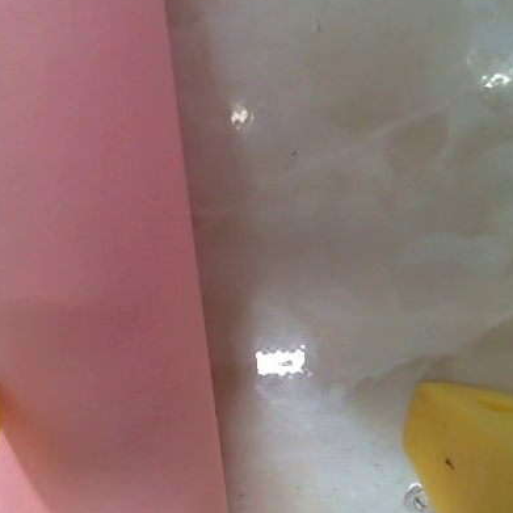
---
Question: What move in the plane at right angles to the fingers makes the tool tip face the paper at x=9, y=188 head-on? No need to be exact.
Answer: left by 35 millimetres, up by 36 millimetres

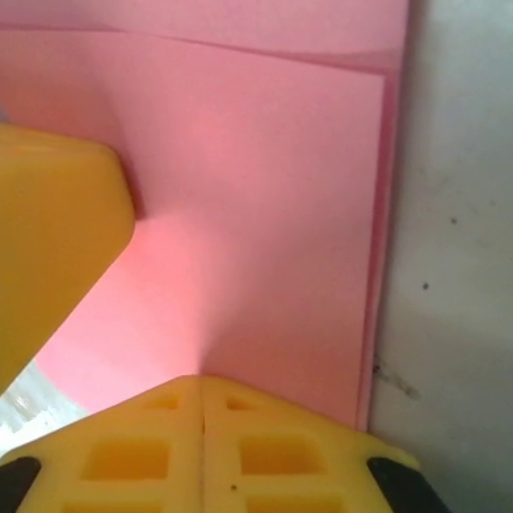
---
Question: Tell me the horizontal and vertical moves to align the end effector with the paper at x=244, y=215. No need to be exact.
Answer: right by 5 millimetres, up by 41 millimetres

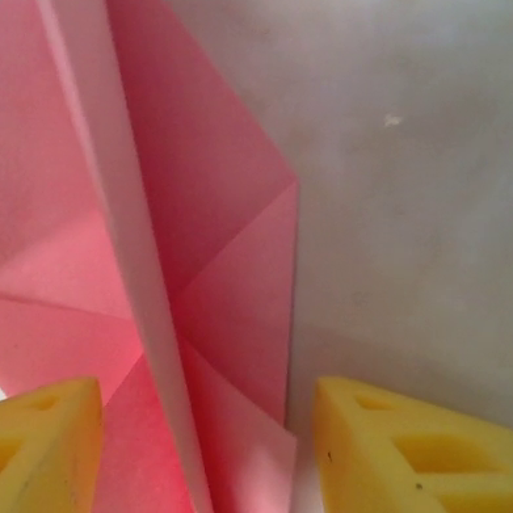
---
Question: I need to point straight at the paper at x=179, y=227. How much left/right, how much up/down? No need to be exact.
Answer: left by 6 millimetres, up by 19 millimetres

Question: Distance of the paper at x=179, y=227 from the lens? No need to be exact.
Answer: 112 millimetres

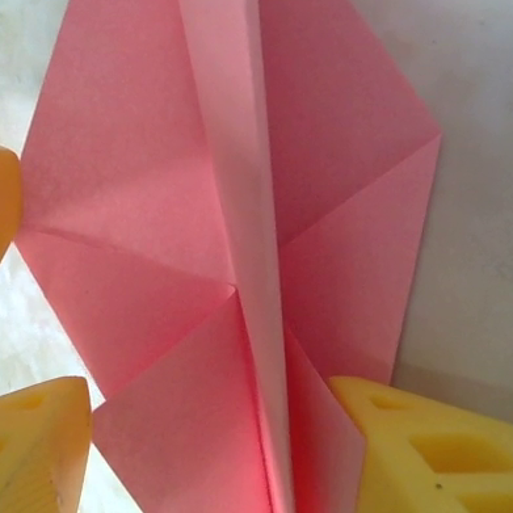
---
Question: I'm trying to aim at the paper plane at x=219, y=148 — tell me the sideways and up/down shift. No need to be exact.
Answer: right by 2 millimetres, up by 39 millimetres

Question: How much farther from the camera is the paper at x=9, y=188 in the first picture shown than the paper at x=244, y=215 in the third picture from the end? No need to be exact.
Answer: 21 millimetres

